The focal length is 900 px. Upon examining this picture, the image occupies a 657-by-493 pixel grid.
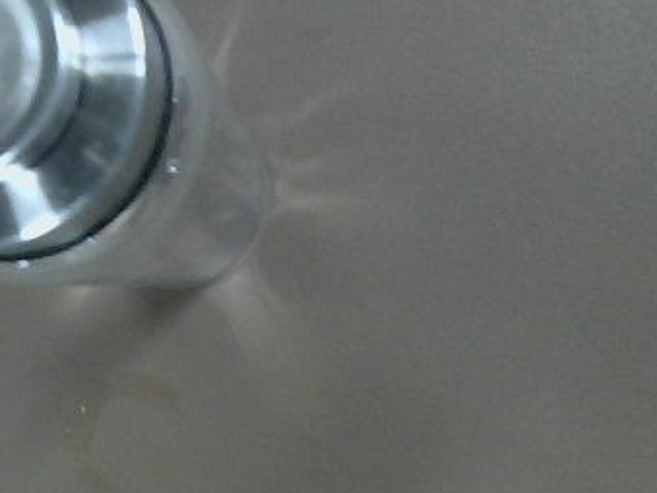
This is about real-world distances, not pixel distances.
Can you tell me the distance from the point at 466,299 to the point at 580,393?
0.144 ft

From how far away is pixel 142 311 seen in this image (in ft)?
0.94

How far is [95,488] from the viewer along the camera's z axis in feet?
0.94

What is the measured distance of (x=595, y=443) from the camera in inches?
11.11

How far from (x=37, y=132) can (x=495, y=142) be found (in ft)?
0.62

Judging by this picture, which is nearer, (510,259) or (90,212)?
(90,212)

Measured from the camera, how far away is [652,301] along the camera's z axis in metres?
0.28

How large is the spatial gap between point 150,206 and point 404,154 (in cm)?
15.2

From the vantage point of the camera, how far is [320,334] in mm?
284

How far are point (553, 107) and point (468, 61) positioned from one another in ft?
0.10

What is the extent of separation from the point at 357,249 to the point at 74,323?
0.10m

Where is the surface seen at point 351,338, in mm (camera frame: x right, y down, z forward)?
(7, 29, 284)

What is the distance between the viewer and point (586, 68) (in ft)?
0.93

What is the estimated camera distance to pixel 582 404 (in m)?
0.28

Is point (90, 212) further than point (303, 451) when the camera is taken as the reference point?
No

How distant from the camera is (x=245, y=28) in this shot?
28.6 cm

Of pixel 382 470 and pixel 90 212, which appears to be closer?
pixel 90 212

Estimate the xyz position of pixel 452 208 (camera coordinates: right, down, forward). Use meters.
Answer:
(0.038, -0.012, 0.284)

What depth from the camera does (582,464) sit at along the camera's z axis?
282mm

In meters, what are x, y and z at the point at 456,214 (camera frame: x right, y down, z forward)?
(0.039, -0.010, 0.284)

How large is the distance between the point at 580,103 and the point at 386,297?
0.274 ft
